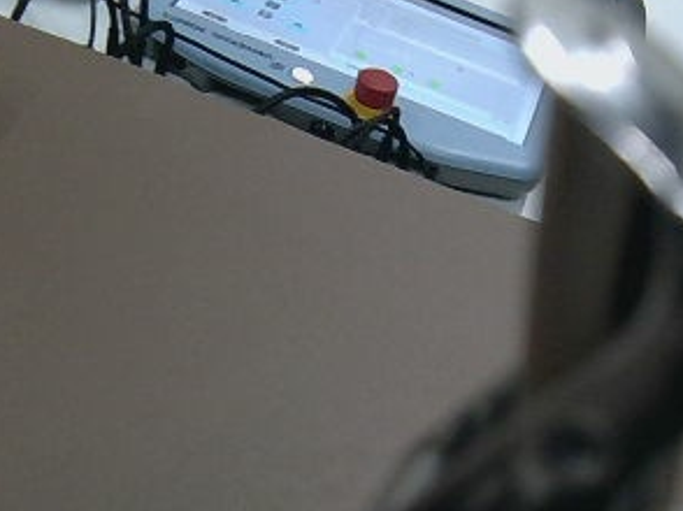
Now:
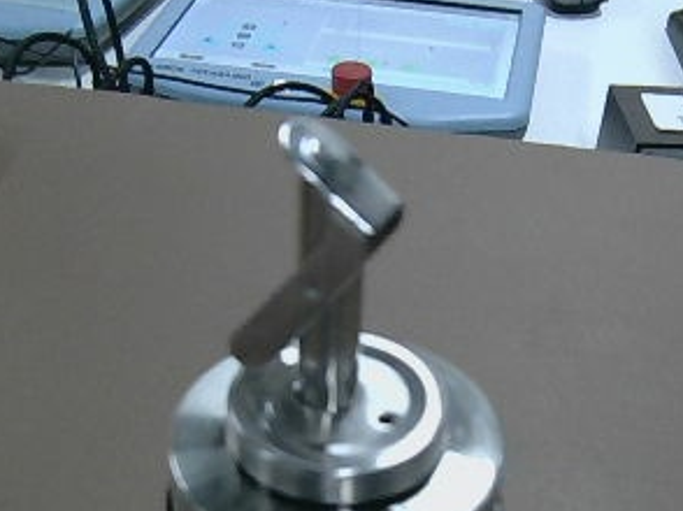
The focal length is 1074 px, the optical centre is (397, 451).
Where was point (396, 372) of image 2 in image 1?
moved
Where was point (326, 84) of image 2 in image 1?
[348, 88]
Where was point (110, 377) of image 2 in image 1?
[77, 417]
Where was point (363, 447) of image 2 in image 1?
moved
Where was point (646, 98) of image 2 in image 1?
hidden
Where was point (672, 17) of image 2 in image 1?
out of view
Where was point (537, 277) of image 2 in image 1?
hidden
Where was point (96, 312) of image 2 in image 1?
[74, 333]
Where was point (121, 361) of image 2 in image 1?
[92, 400]
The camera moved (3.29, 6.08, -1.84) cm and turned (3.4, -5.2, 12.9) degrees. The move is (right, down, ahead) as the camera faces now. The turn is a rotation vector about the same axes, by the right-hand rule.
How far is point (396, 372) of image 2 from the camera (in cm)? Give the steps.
Match in image 1: it moved, so can't triangulate
Estimated depth ≈ 16.5 cm
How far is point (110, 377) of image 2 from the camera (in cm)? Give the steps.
Match in image 1: (77, 417)
Lens distortion: small
With the camera's turn undone = (77, 417) rotated by (-3.4, 5.2, -12.9) degrees = (187, 540)
Shift in y = 540 - 377 = 163 px
Pixels from centre = 540 - 451 = 89 px
Depth = (focal length × move down - pixels from centre × move ahead) / shift = (1074 × 6.08 - 89 × (-1.84)) / 163 = (6529.92 - (-163.76)) / 163 = 6693.68 / 163 = 41.1 cm
